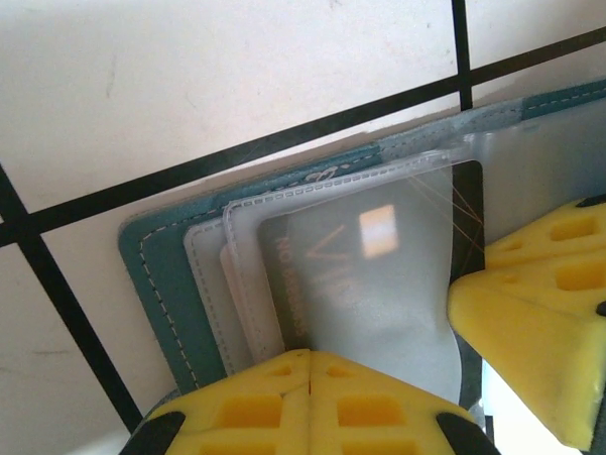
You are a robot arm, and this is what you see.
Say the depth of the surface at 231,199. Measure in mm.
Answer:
~81 millimetres
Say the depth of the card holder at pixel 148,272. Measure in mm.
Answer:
~79 millimetres
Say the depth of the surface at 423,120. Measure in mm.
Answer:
~96 millimetres
